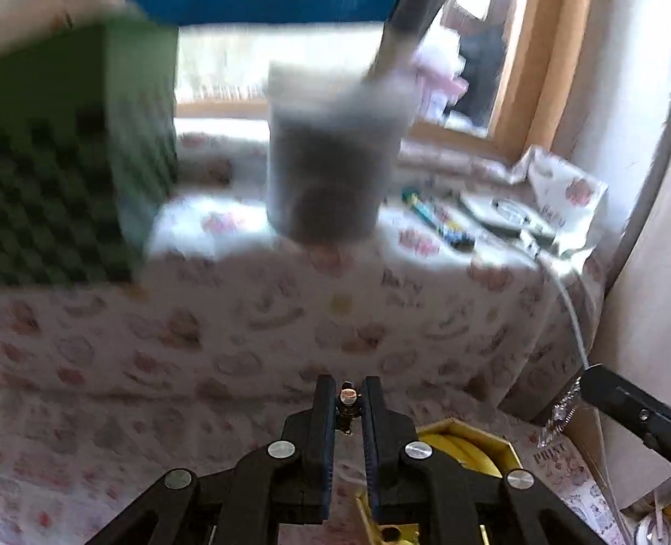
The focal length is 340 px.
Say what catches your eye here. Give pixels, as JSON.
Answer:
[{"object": "pale stone", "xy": [347, 399]}]

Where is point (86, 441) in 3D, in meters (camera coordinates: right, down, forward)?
(-0.201, 0.129, 0.187)

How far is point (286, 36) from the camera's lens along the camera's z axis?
6.78 inches

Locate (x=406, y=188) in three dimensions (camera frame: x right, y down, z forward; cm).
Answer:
(6.3, -7.5, 28.6)

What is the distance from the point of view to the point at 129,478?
0.176 meters

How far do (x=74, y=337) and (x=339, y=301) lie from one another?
193mm

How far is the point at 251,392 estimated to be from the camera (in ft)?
0.829

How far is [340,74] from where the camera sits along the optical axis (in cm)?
14.5

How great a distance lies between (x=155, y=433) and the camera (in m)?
0.214

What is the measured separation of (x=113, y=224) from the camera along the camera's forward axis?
12.8 centimetres

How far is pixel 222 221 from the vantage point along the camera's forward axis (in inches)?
8.01

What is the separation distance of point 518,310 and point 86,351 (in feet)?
1.160

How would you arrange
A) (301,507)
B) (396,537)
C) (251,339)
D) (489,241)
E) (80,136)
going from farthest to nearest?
1. (489,241)
2. (251,339)
3. (396,537)
4. (80,136)
5. (301,507)

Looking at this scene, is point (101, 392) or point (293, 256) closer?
point (293, 256)

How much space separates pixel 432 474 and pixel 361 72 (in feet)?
0.562

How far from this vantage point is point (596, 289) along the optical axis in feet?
0.818

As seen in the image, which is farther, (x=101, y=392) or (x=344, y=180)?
(x=101, y=392)

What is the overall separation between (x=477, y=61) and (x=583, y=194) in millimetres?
206
